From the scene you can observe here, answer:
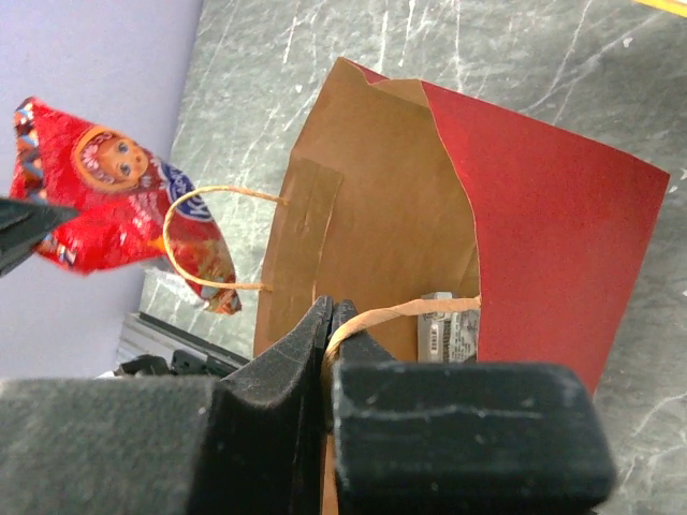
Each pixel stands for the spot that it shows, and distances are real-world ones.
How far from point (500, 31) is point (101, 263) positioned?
1.629ft

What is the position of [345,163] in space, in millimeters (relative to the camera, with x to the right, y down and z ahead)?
(-6, -79, 370)

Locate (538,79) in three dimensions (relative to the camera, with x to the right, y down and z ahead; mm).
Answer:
(205, -192, 459)

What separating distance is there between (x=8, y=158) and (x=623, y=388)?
2.932 ft

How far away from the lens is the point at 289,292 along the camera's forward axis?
1.158 feet

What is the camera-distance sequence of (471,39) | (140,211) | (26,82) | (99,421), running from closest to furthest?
(99,421), (140,211), (471,39), (26,82)

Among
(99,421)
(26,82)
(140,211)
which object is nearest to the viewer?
(99,421)

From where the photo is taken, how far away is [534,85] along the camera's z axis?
0.461 metres

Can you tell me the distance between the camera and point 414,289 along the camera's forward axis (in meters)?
0.420

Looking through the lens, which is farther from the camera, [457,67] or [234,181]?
[234,181]

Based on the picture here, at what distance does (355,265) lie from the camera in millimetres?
390

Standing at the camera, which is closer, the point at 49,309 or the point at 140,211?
the point at 140,211

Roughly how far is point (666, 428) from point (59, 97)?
37.25 inches

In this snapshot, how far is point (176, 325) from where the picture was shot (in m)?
0.767

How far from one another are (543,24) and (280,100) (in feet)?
1.300

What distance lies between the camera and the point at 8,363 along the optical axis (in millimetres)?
708

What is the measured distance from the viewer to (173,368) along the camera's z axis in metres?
0.739

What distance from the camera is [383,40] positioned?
1.917 feet

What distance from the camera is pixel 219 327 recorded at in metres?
0.700

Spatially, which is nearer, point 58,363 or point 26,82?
point 26,82

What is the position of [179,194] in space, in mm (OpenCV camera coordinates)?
(-179, -62, 439)

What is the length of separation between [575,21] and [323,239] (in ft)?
1.183
